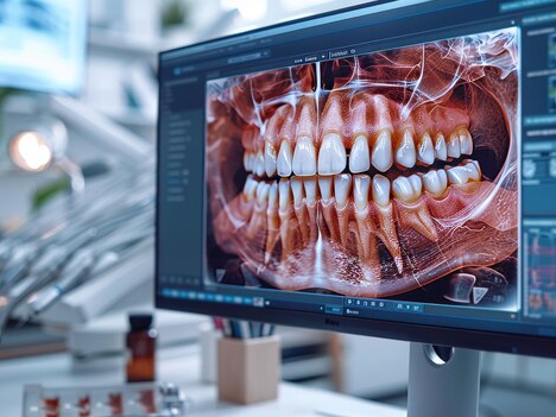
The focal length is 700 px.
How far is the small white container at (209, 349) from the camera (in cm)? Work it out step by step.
Endpoints: (210, 323), (204, 383)
Real size: about 9.1 cm
Size in pixels = sqrt((210 - 204)^2 + (383 - 323)^2) = 60 px
Distance = focal length * real size / size in pixels = 700 * 9.1 / 60 = 106.2 cm
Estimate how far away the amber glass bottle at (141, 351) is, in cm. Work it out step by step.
Endpoints: (141, 311), (141, 382)
Real size: about 10.0 cm
Size in pixels = 382 - 311 = 71 px
Distance = focal length * real size / size in pixels = 700 * 10.0 / 71 = 98.6 cm
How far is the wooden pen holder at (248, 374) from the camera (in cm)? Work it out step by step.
Endpoints: (248, 339), (248, 404)
Real size: about 8.8 cm
Size in pixels = 404 - 339 = 65 px
Distance = focal length * real size / size in pixels = 700 * 8.8 / 65 = 94.8 cm
